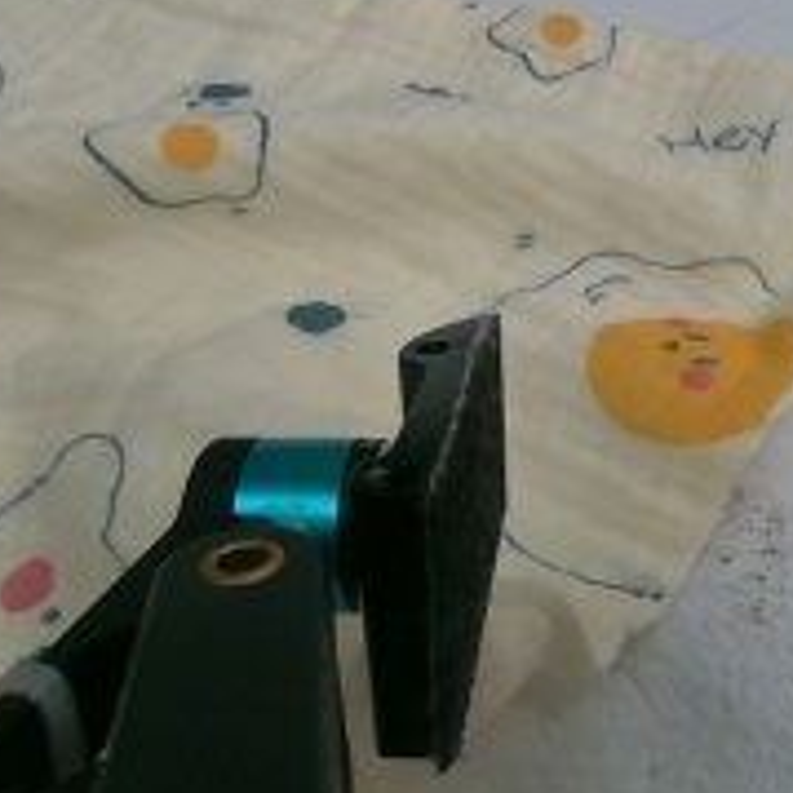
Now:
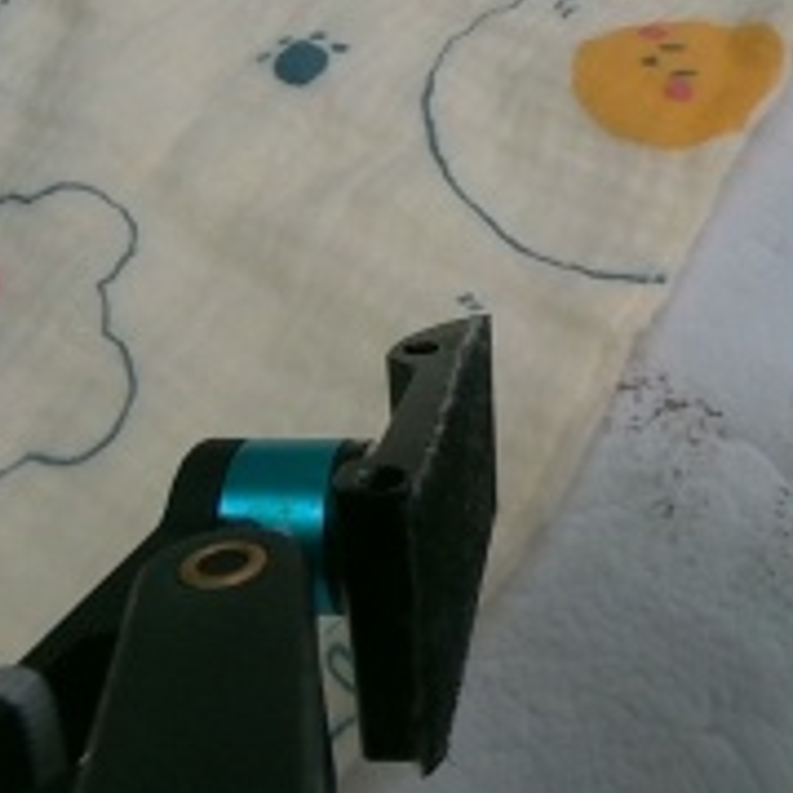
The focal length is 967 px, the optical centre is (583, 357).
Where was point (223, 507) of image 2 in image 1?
on the gripper
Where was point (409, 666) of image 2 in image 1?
on the gripper
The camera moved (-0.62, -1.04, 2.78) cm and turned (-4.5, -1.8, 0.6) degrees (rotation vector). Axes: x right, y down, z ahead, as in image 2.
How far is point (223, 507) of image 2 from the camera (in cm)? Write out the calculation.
Match in image 1: it moves with the camera, so can't triangulate
Estimated depth ≈ 7.7 cm
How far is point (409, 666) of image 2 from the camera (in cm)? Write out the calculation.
Match in image 1: it moves with the camera, so can't triangulate
Estimated depth ≈ 7.3 cm
